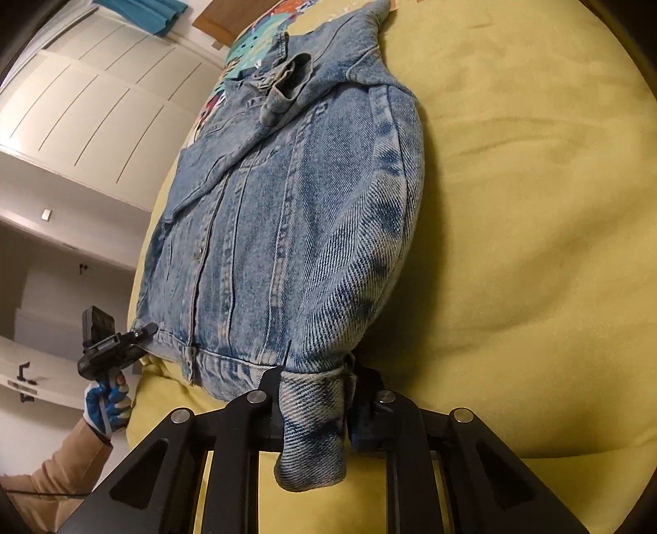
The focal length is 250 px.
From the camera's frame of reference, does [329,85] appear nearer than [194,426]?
No

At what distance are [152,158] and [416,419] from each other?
1557 mm

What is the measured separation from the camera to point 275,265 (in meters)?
0.151

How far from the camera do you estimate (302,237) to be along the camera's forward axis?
140 mm

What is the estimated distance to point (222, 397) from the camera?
173 mm

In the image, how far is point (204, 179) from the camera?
0.964ft

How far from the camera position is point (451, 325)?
8.7 centimetres

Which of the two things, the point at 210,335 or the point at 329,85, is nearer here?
the point at 329,85

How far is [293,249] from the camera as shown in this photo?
143 millimetres

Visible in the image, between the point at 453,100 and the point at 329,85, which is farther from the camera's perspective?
the point at 329,85

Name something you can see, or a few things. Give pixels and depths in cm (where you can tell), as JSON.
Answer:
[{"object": "jacket", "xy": [288, 213], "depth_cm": 15.4}, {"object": "bed cover", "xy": [534, 205], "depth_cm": 6.9}, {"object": "collar", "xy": [288, 53]}]

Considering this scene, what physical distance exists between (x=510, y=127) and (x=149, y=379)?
54.7cm

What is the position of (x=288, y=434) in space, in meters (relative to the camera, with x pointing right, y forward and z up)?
(-0.011, 0.069, -0.048)

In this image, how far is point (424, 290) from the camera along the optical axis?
9.8 cm

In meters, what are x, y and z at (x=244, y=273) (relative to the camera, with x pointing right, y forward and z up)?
(-0.056, 0.171, 0.005)

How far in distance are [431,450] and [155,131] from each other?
1683 millimetres

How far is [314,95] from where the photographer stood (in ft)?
0.538

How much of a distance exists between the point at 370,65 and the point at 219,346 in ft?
0.777
